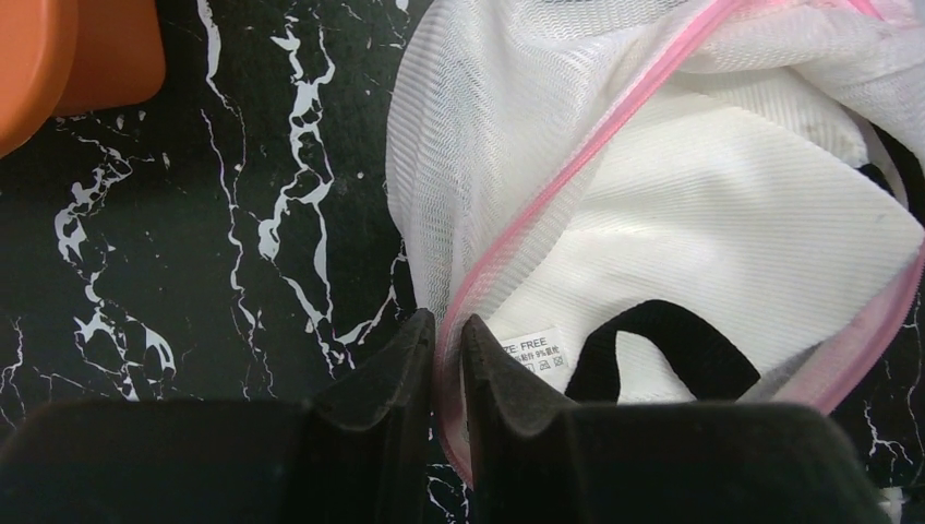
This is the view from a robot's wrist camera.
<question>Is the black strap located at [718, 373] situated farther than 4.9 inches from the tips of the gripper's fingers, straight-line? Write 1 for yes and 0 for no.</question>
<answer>0</answer>
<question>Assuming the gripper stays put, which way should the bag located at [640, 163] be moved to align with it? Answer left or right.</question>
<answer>left</answer>
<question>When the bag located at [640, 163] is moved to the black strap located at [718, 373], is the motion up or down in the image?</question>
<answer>down</answer>
